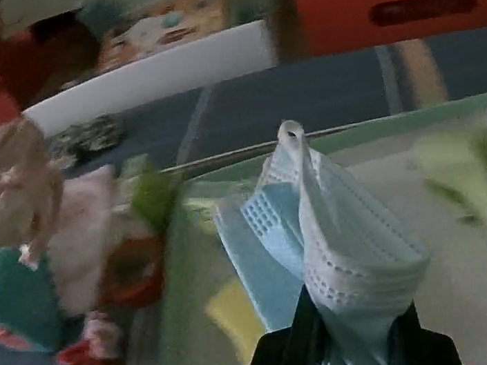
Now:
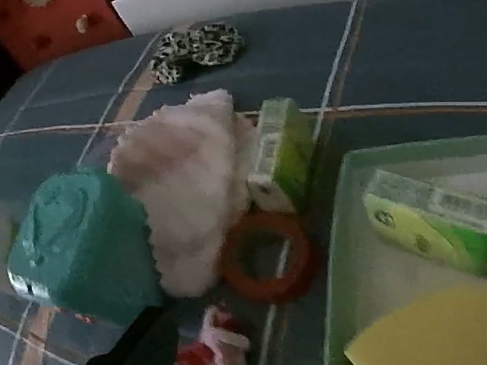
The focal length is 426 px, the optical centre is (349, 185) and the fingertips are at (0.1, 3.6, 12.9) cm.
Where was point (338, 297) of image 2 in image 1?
[178, 284]
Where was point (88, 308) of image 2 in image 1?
[2, 317]
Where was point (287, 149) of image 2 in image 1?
[143, 188]
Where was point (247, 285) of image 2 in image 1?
[121, 294]
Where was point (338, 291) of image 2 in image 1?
[177, 280]
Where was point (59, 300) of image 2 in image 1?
out of view
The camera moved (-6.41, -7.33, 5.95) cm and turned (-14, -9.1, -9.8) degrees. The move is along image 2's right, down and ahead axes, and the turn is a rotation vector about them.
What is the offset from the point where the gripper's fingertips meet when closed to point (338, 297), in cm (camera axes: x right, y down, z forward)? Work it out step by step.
Match in image 1: (178, 284)
Lens distortion: noticeable, but triangulation still works here
With the camera's turn undone = (178, 284) rotated by (14, 9.1, 9.8) degrees = (250, 154)
Shift in y = 154 - 297 = -143 px
Pixels from centre = 154 - 185 = -31 px
Depth = (focal length · move down - pixels from centre · move ahead) / shift = (426 · (-7.33) - (-31) · 5.95) / (-143) = (-3122.58 - (-184.45)) / (-143) = -2938.13 / (-143) = 20.5 cm
Right of the camera = (x - centre x) · depth / focal length = (338 - 349) · 20.5 / 426 = -0.5 cm
Down from the camera = (y - centre y) · depth / focal length = (297 - 185) · 20.5 / 426 = 5.4 cm
Offset = (right, down, depth) - fingertips = (-0.5, 5.4, 20.5) - (0.1, 3.6, 12.9) = (-0.6, 1.8, 7.6) cm
Is that point where the fingertips would close? no
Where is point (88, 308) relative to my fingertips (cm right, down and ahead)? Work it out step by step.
Match in image 1: (2, 317)
Lens distortion: noticeable, but triangulation still works here
With the camera's turn undone = (2, 317) rotated by (14, 9.1, 9.8) degrees = (103, 154)
Shift in y = 154 - 308 = -154 px
Pixels from centre = 154 - 185 = -31 px
Depth = (focal length · move down - pixels from centre · move ahead) / shift = (426 · (-7.33) - (-31) · 5.95) / (-154) = (-3122.58 - (-184.45)) / (-154) = -2938.13 / (-154) = 19.1 cm
Right of the camera ≈ -14.1 cm
Down from the camera ≈ 6.6 cm
Offset = (right, down, depth) - fingertips = (-14.1, 6.6, 19.1) - (0.1, 3.6, 12.9) = (-14.2, 3.0, 6.2) cm
Is that point where the fingertips would close? no
